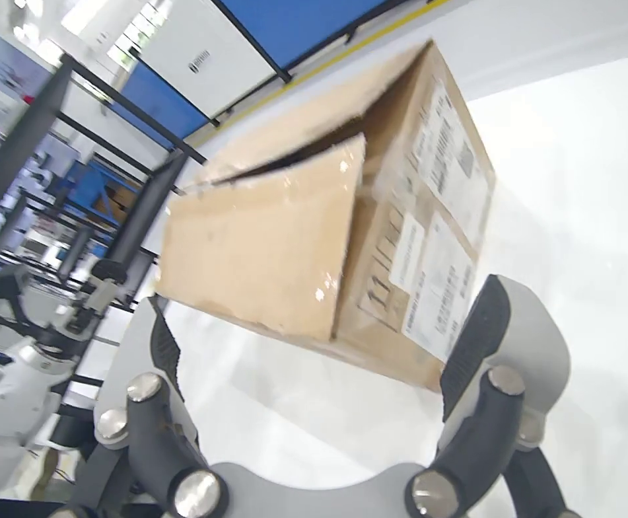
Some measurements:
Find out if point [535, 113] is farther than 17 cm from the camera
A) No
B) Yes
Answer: B
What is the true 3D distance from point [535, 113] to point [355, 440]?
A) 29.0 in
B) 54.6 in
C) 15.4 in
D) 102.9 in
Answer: C
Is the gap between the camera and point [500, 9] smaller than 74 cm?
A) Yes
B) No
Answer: B
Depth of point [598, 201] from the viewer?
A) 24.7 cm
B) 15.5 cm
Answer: A
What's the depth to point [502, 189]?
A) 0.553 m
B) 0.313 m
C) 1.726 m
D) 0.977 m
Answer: B
